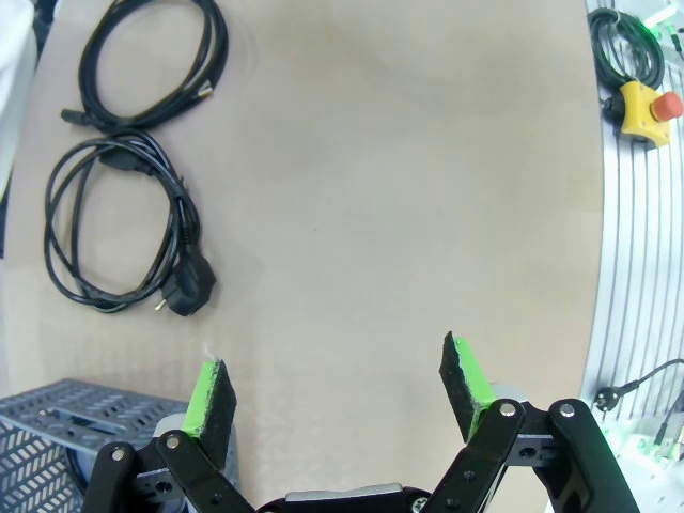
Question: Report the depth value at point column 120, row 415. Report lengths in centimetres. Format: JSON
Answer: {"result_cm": 24.8}

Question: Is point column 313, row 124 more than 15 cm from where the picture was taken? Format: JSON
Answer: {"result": true}

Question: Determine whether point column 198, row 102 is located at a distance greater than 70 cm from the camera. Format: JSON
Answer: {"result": false}

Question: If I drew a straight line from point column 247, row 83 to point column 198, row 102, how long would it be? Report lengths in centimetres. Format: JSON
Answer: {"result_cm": 4.6}

